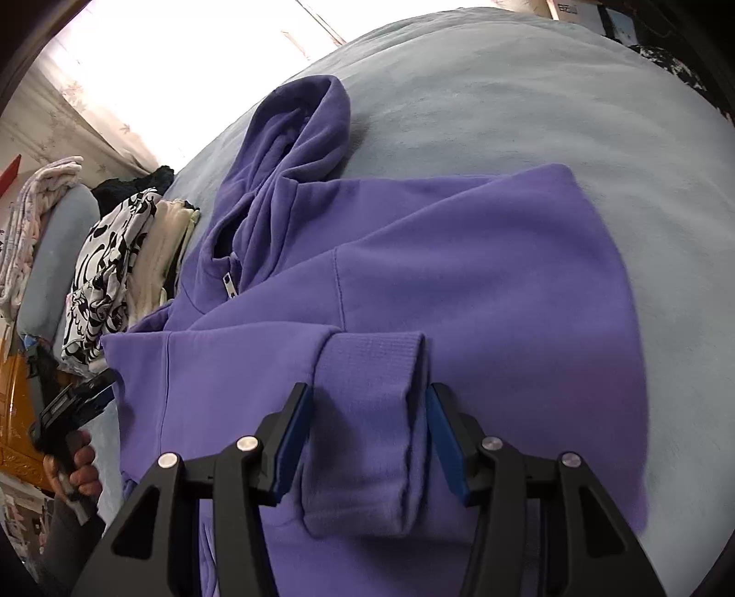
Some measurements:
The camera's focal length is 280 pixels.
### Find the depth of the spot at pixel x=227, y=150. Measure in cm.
Estimated at 52.5 cm.

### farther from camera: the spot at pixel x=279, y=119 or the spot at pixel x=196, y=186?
The spot at pixel x=196, y=186, it's more distant.

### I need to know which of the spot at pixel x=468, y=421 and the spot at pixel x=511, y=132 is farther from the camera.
Farther: the spot at pixel x=511, y=132

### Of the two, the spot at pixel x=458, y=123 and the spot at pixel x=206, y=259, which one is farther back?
That would be the spot at pixel x=206, y=259.

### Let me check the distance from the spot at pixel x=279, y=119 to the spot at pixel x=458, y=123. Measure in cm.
That's roughly 23.5 cm.

